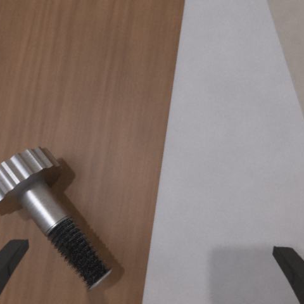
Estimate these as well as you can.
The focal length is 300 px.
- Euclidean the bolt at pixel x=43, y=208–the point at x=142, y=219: 6.5 cm
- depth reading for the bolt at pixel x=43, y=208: 17.5 cm
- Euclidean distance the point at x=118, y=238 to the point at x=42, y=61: 14.4 cm
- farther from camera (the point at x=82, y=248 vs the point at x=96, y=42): the point at x=96, y=42
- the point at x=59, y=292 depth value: 19.9 cm
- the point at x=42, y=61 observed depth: 22.6 cm
